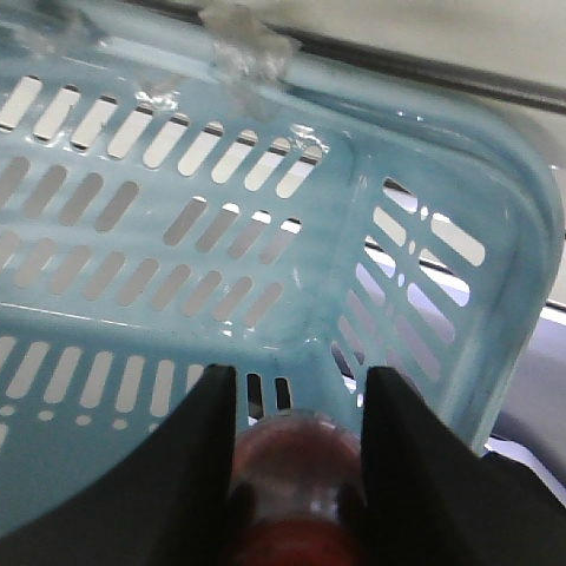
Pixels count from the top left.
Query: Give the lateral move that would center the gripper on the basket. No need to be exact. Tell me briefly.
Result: Should be 8 centimeters to the left.
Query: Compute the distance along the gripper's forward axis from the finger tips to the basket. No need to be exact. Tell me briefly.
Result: Estimated 18 centimeters.
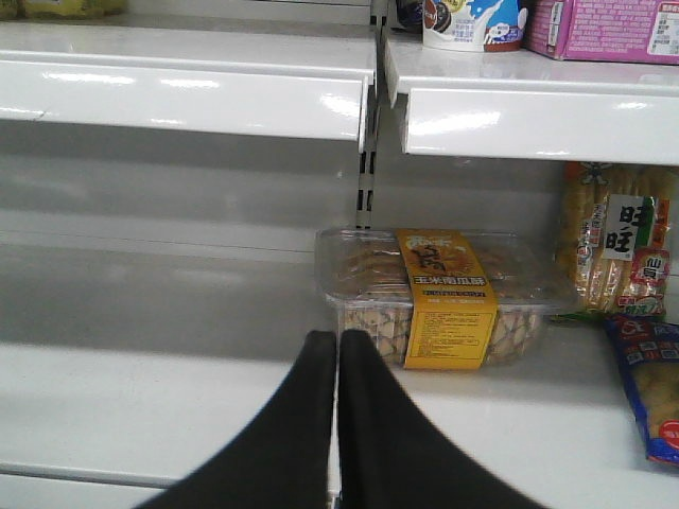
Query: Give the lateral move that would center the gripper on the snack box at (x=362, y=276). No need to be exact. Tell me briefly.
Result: Should be 3 centimeters to the right.
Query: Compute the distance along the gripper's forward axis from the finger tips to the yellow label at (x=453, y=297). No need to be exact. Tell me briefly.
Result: Estimated 30 centimeters.
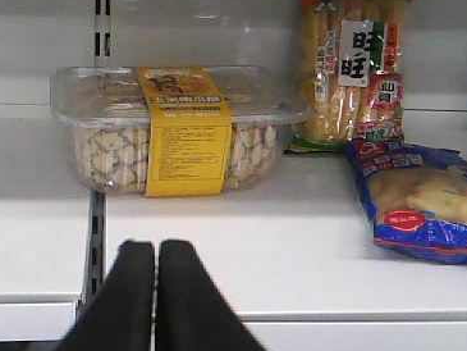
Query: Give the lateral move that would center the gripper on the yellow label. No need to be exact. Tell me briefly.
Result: Should be 3 centimeters to the right.
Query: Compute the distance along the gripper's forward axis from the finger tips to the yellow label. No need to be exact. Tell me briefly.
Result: Estimated 41 centimeters.
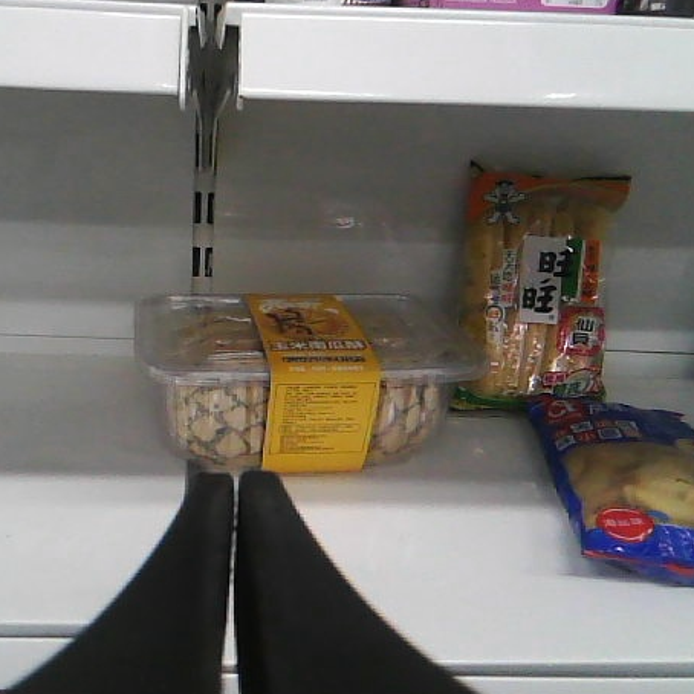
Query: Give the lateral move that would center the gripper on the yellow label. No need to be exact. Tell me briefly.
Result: Should be 6 centimeters to the right.
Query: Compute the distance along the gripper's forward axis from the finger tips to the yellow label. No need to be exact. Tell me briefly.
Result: Estimated 34 centimeters.
